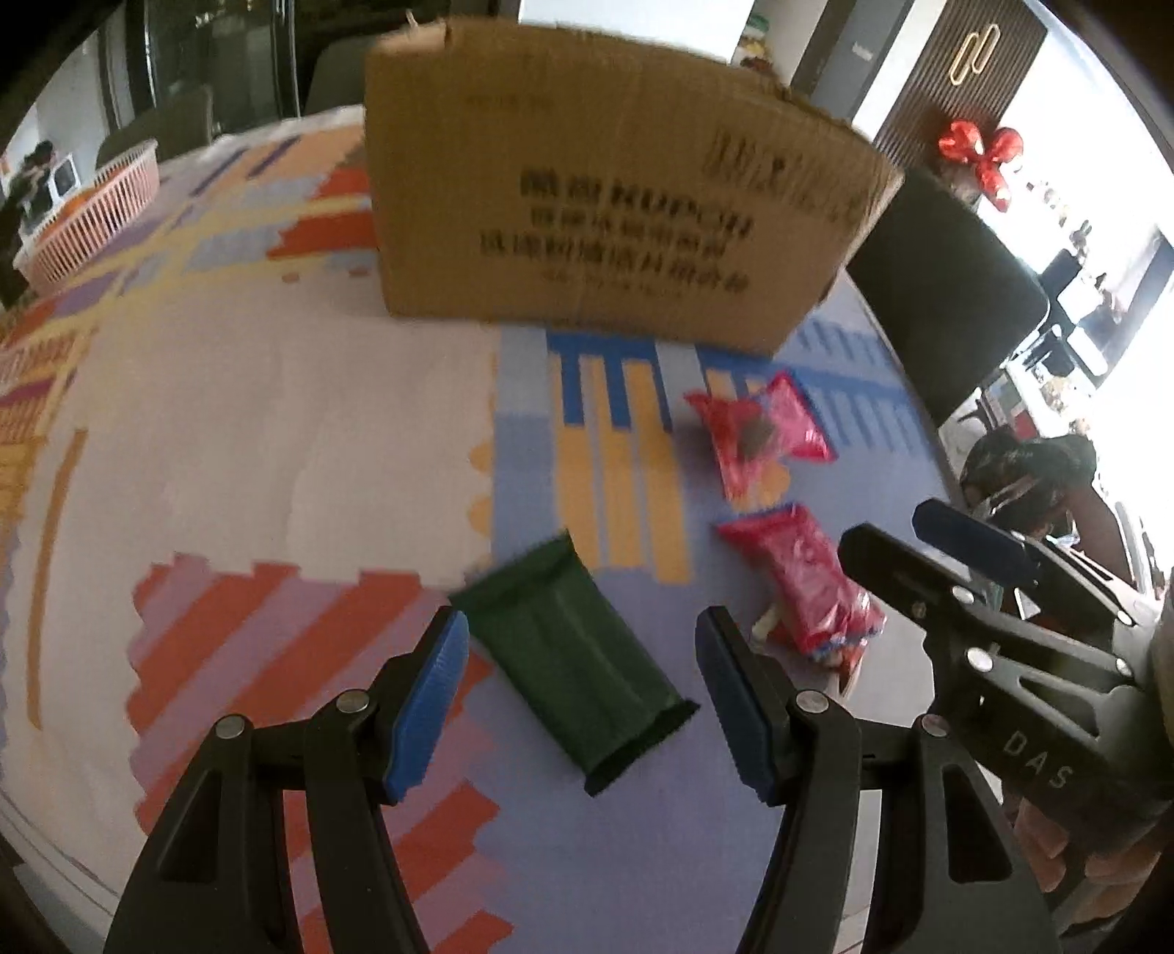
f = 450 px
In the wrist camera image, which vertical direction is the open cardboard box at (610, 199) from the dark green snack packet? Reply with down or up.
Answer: Up.
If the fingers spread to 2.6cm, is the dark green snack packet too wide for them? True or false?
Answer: True.
